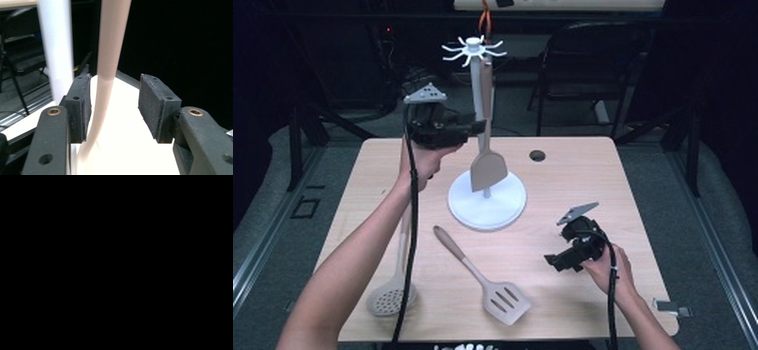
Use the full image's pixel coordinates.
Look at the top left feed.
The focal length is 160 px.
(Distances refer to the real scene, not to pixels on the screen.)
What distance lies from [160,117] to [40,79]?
1.684 meters

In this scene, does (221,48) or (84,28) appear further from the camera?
(84,28)

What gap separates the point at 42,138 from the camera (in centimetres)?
5.6

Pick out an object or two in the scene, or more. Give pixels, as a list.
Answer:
- pale handle (108, 65)

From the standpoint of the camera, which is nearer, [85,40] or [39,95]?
[39,95]

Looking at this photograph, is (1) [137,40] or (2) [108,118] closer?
(2) [108,118]

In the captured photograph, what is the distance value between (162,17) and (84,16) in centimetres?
71.8

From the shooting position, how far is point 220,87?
1153 mm

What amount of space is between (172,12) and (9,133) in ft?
3.760

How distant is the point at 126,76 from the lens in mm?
1661

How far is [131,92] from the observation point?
597 mm

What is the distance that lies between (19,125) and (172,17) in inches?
43.87

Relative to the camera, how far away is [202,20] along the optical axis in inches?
40.09

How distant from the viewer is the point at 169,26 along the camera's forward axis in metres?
1.149

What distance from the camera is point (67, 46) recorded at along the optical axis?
0.112 m

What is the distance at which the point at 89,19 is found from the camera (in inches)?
59.83

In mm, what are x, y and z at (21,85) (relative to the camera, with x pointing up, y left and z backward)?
(24, 911, -1446)

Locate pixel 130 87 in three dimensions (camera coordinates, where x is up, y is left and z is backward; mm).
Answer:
(-1, -51, -621)
